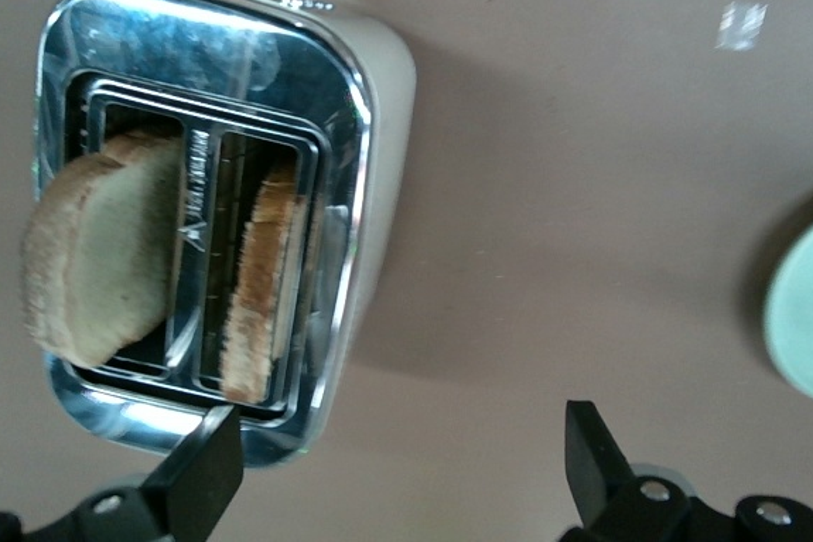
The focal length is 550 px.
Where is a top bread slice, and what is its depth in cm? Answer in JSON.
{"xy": [99, 241], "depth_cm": 22.9}
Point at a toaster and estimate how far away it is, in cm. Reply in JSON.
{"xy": [259, 75], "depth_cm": 22.5}
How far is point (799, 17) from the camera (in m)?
0.378
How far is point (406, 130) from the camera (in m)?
0.385
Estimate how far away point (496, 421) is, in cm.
49.9
